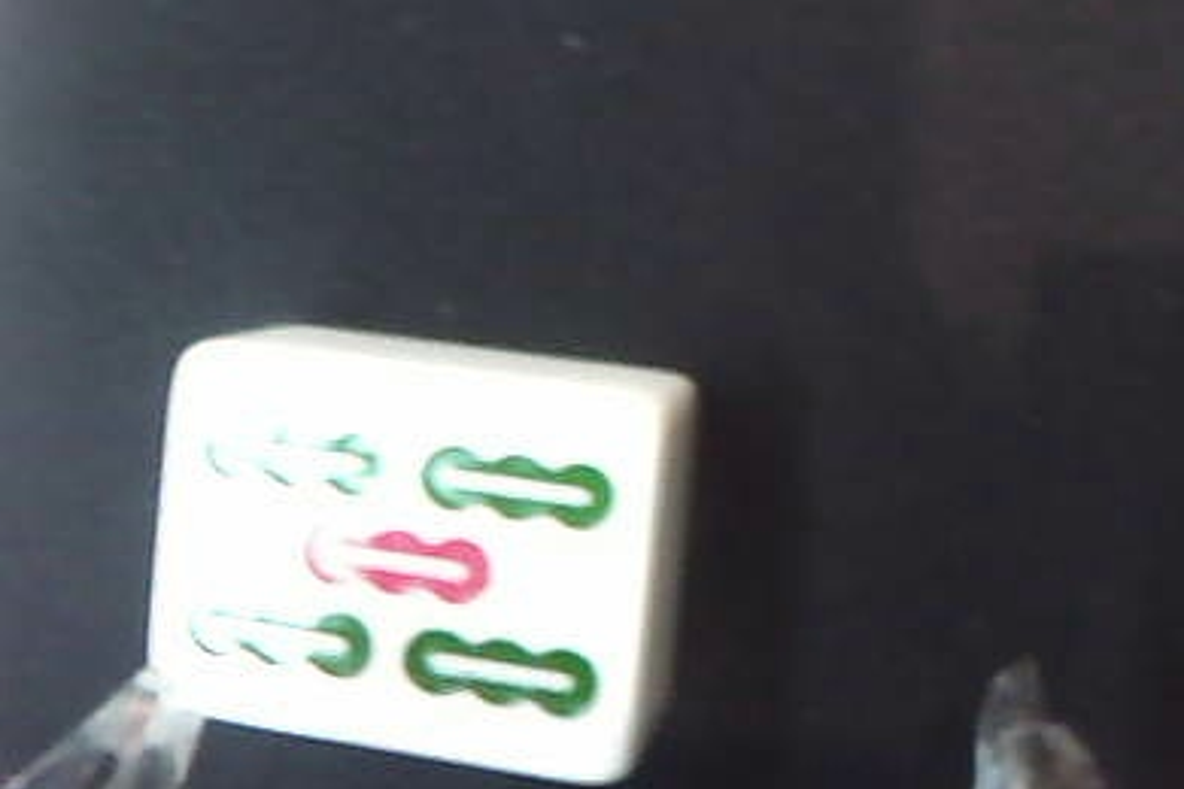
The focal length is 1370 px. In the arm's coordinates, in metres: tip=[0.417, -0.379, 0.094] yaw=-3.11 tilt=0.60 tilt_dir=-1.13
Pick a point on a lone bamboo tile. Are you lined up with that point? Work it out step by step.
Lone bamboo tile: pixel (429, 553)
Where the gripper would land if it went straight down: (686, 629)
Offset right in the picture ≈ -0.022 m
Offset up in the picture ≈ 0.007 m
Picture right, in the arm's axes = (cos(yaw), sin(yaw)) = (cos(-3.11), sin(-3.11)) = (-1.000, -0.032)
Picture up, in the arm's axes = (-sin(yaw), cos(yaw)) = (0.032, -1.000)
Move = offset right × picture right + offset up × picture up = -0.022 × (-1.000, -0.032) + 0.007 × (0.032, -1.000) = (0.022, -0.006) m
New position = tip + move = (0.417, -0.379) + (0.022, -0.006) = (0.439, -0.385) m
Distance to move = √(0.022² + (-0.006)²) = 0.023 m
Lined up (within 0.02 m)? 0.023 ≥ 0.02, so no
